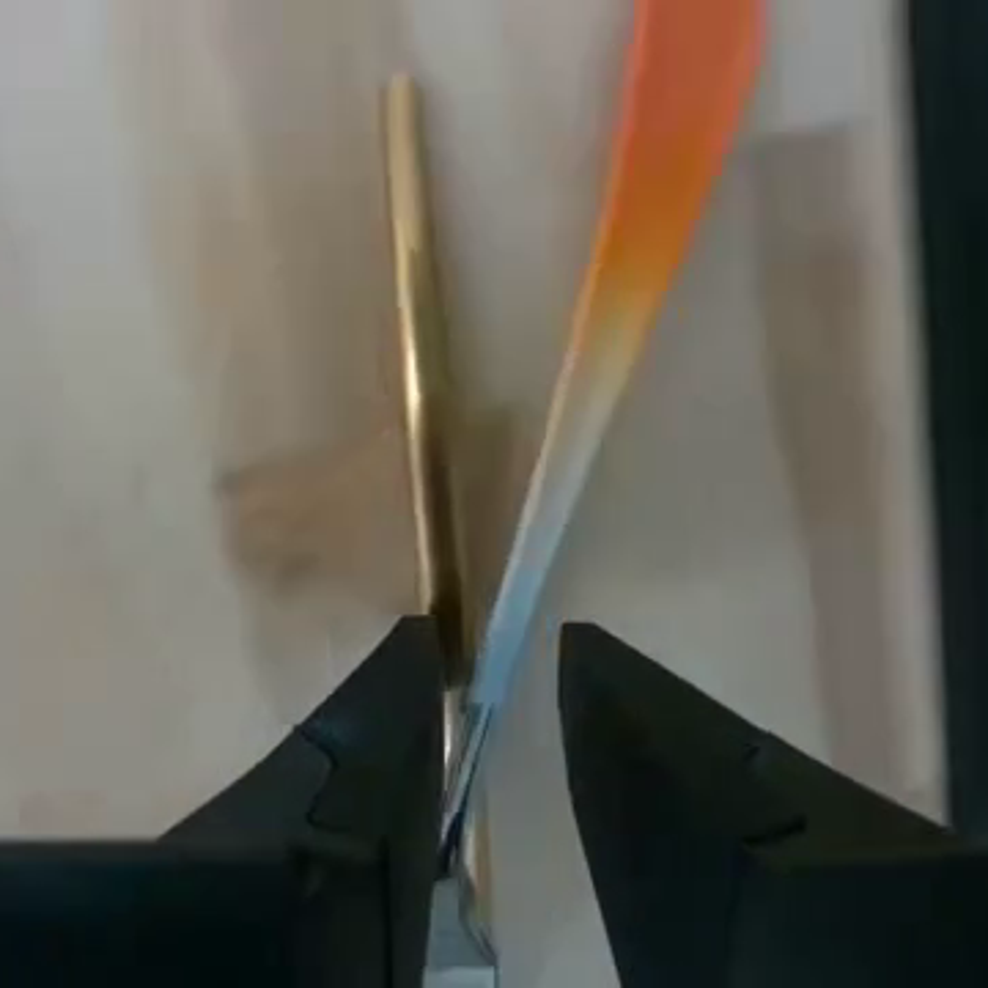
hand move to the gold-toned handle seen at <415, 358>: Left 1.1 cm / up 3.5 cm / forward 1.2 cm.
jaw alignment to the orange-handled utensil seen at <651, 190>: Right 1.8 cm / up 5.4 cm.
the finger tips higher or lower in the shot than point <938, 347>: Lower.
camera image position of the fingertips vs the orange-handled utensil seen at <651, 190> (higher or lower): Lower.
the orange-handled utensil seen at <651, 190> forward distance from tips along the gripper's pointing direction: 2.0 cm.
